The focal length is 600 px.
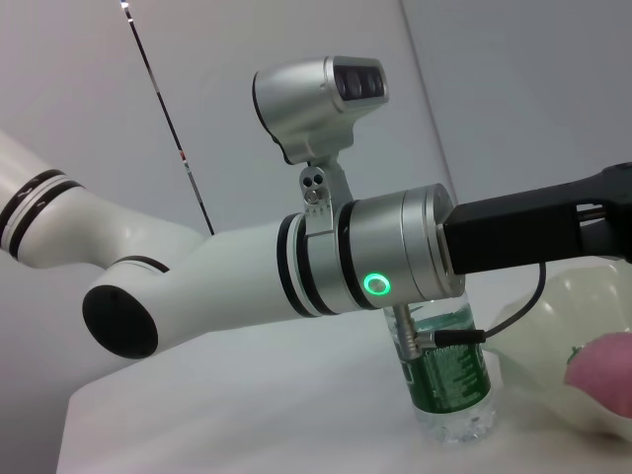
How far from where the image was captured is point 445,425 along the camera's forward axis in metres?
0.43

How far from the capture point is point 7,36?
71.3cm

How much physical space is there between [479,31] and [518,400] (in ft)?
1.49

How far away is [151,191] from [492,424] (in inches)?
21.36

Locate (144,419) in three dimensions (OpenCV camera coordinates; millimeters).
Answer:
(-185, 188, 627)

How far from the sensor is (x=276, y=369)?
0.64 metres

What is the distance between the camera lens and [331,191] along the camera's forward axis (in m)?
0.34

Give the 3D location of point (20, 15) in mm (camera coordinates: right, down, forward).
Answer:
(-358, -264, 714)

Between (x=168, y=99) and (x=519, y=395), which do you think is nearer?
(x=519, y=395)

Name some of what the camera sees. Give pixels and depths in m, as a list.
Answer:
- pale fruit plate (553, 346): 0.472 m

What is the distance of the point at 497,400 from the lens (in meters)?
0.47

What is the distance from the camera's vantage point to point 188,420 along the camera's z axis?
59.4 cm

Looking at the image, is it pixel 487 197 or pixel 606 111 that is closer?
pixel 606 111

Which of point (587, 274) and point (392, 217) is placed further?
point (587, 274)

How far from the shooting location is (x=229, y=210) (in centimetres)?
83.6

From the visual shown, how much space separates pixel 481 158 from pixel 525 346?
1.307 ft

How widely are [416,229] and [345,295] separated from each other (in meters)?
0.06

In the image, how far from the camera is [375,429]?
48.0cm
